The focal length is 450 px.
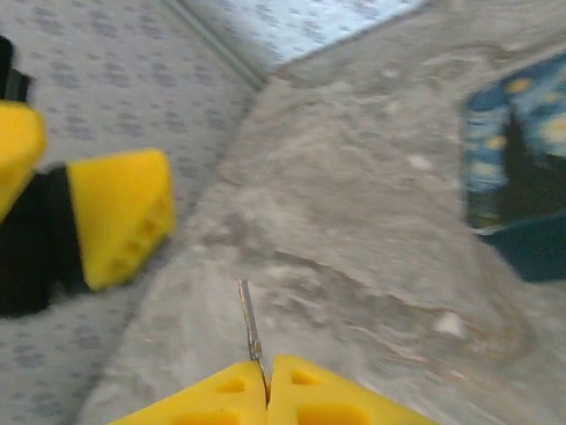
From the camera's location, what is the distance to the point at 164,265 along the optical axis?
75.1 centimetres

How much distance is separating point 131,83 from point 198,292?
0.404 meters

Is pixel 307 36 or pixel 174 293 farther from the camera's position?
pixel 307 36

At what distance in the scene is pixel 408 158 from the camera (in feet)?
1.548

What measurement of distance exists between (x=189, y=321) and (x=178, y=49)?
0.518 meters

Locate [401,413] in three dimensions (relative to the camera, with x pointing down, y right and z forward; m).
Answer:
(0.031, 0.018, 0.069)

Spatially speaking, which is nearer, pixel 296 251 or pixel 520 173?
pixel 520 173

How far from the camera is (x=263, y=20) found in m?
0.794

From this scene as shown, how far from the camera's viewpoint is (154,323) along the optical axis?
26.08 inches

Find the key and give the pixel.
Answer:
[251,322]

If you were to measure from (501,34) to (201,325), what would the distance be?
475 mm

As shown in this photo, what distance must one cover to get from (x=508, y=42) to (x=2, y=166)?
0.487 meters

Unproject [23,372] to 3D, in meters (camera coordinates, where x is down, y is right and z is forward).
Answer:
(0.249, -0.404, 0.680)

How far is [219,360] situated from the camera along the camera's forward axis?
505 millimetres

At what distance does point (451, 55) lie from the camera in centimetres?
51.7

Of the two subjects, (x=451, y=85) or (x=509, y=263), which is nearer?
(x=509, y=263)

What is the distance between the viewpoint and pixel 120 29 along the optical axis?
774 millimetres

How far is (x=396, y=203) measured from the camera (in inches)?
17.61
